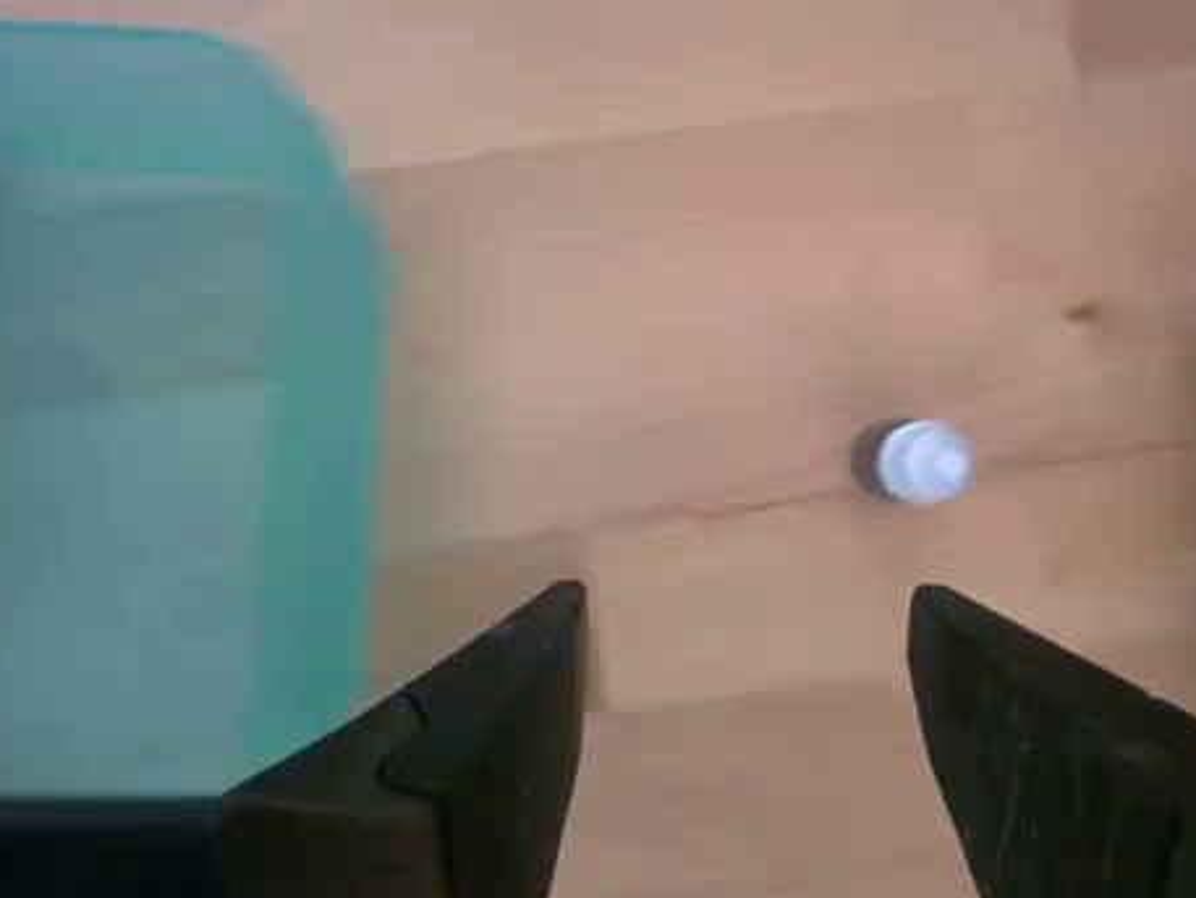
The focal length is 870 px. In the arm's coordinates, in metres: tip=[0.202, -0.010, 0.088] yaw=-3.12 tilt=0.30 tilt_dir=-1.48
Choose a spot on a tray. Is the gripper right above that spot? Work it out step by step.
Tray: at (95, 417)
Going straight down, the gripper lands at: (740, 522)
Offset right in the image ≈ -0.159 m
Offset up in the image ≈ 0.026 m
Image right, in the arm's axes = (cos(yaw), sin(yaw)) = (cos(-3.12), sin(-3.12)) = (-1.000, -0.022)
Image up, in the arm's axes = (-sin(yaw), cos(yaw)) = (0.022, -1.000)
Move = offset right * image right + offset up * image up = -0.159 * (-1.000, -0.022) + 0.026 * (0.022, -1.000) = (0.160, -0.023) m
Goal = tip + move = (0.202, -0.010) + (0.160, -0.023) = (0.362, -0.033) m
Distance to move = sqrt(0.160^2 + (-0.023)^2) = 0.162 m
Lined up (within 0.02 m)? 0.162 >= 0.02, so no
